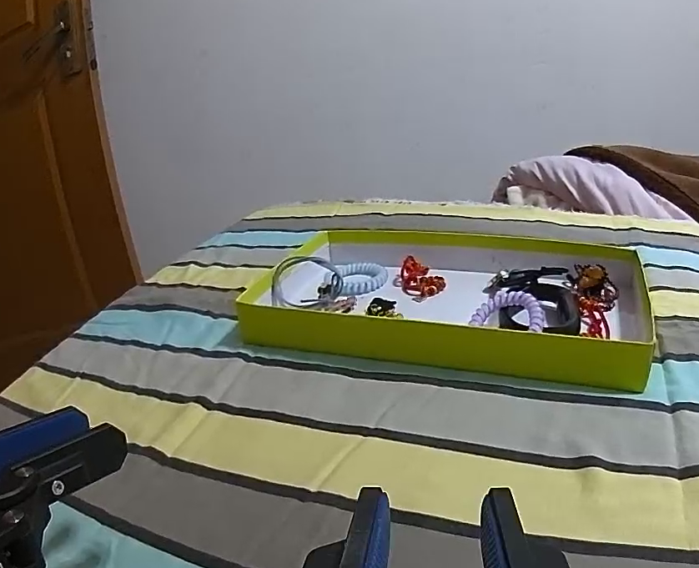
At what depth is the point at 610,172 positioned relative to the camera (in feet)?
2.38

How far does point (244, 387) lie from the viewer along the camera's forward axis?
32.5 centimetres

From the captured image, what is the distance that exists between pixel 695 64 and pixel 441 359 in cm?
183.1

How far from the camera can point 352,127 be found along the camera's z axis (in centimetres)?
145.5

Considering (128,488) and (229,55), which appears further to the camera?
(229,55)

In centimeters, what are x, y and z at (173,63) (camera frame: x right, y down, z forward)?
(-51.9, -64.4, 132.6)

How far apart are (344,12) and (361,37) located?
8.9cm

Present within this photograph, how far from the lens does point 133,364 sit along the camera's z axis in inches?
14.73

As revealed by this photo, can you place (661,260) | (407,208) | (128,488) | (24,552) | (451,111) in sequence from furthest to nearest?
(451,111), (407,208), (661,260), (128,488), (24,552)

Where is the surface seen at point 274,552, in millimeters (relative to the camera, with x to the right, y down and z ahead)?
(-36, 114, 200)

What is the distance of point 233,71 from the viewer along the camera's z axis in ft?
4.44

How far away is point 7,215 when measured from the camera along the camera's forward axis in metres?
1.10

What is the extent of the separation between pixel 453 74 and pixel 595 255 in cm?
119.4

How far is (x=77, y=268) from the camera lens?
116.8 centimetres

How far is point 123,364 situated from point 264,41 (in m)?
1.22

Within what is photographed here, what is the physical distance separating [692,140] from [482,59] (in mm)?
880

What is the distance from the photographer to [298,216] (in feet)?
2.18

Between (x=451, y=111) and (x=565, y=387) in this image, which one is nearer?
(x=565, y=387)

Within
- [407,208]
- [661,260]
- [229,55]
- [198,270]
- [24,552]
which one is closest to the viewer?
[24,552]

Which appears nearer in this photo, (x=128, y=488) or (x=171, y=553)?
(x=171, y=553)

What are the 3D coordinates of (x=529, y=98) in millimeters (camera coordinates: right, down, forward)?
(528, -597, 1455)

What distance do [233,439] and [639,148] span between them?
2.705 ft

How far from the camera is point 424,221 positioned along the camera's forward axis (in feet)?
1.88
